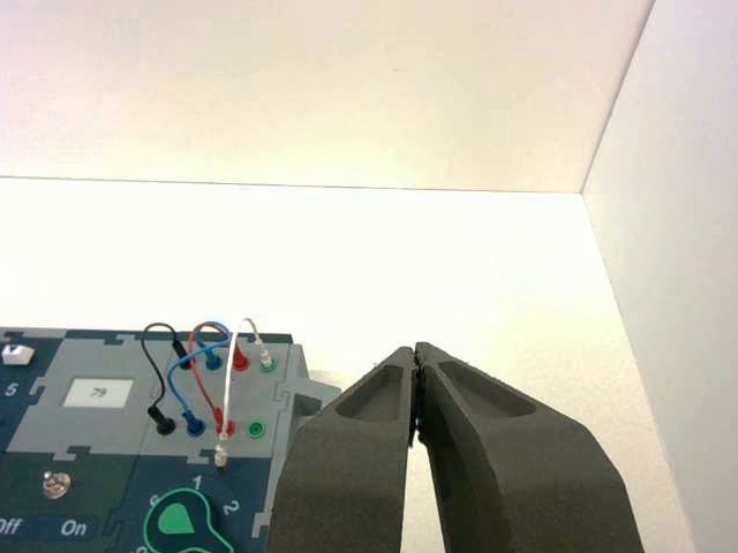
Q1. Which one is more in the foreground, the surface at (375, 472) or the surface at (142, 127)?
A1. The surface at (375, 472)

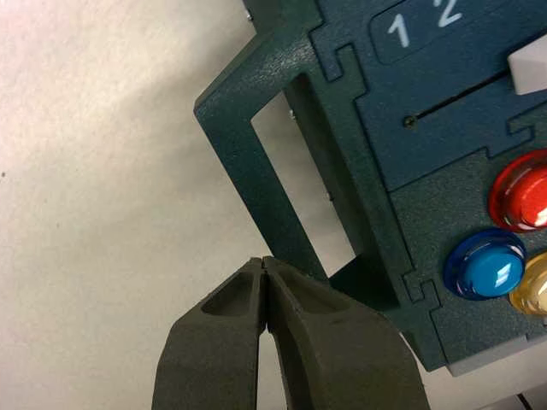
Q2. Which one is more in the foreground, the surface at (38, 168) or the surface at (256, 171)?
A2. The surface at (256, 171)

